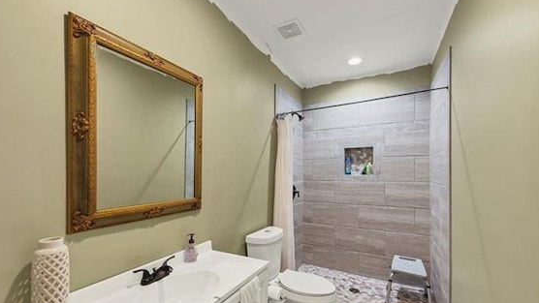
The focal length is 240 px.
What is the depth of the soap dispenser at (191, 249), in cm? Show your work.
Endpoints: (190, 233), (190, 262)
Physical size ≈ 17.8 cm
Size in the image = 262 - 233 = 29 px
Distance from the camera = focal length * physical size / size in the image = 240 * 17.8 / 29 = 147.3 cm
